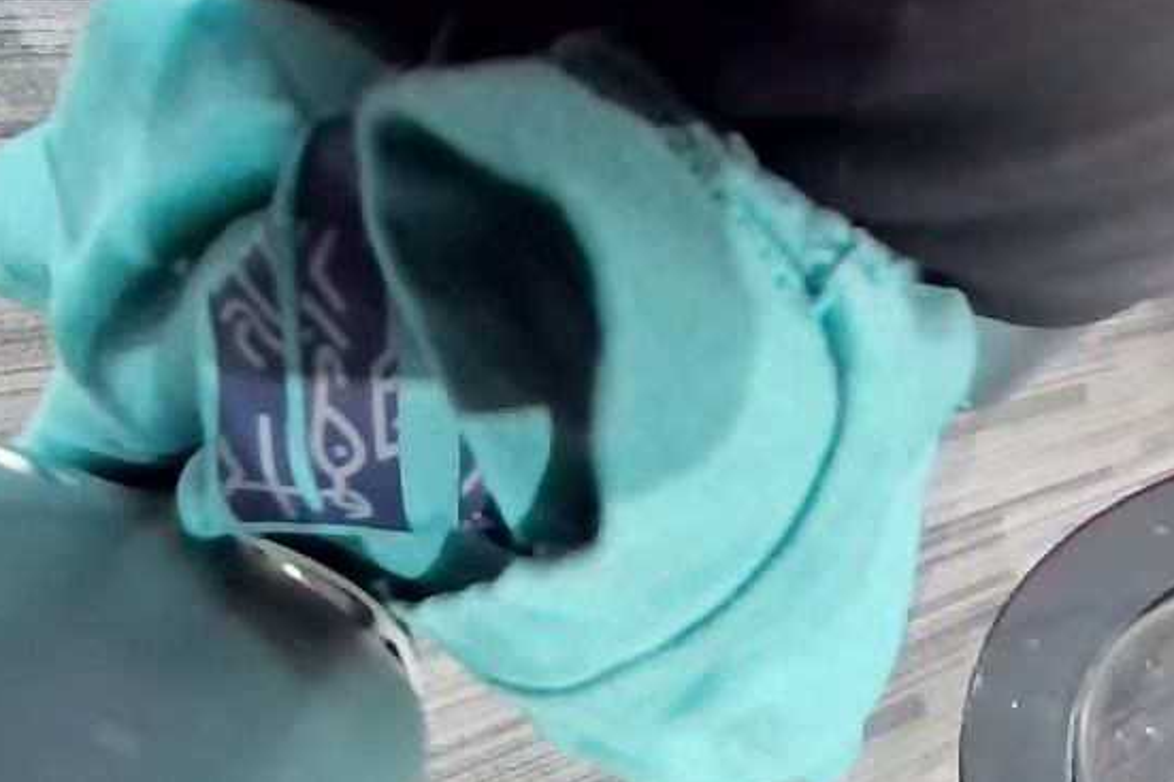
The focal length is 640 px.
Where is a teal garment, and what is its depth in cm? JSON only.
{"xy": [699, 386], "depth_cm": 5.8}
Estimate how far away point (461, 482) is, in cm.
6.7
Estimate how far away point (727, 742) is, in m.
0.077
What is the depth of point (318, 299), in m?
0.062
